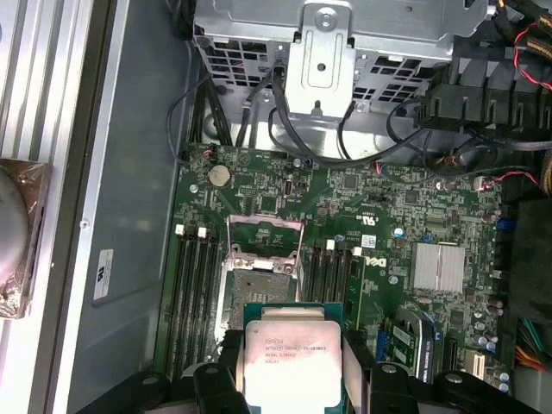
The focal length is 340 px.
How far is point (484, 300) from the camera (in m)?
0.312
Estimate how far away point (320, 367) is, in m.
0.151
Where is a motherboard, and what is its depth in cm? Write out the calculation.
Pixel: (274, 228)
Endpoints: (168, 258), (498, 290)
Size in pixels = sqrt((498 - 168)**2 + (290 - 258)**2) = 332 px
Physical size ~ 30.7 cm
Distance from the camera = focal length * physical size / size in pixels = 340 * 30.7 / 332 = 31.4 cm
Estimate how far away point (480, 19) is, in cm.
19.6
